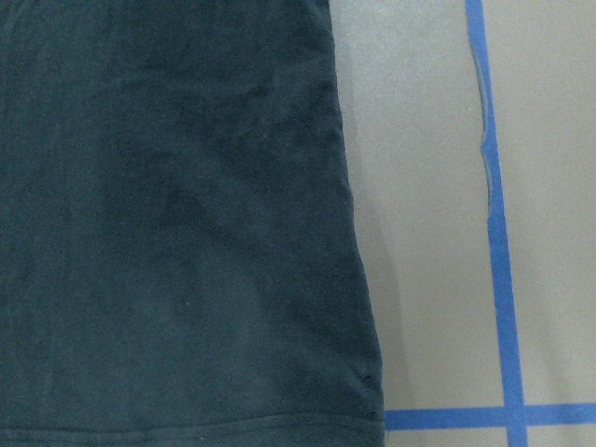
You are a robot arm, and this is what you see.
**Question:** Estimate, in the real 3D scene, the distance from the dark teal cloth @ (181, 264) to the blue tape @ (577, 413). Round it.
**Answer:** approx 9 in

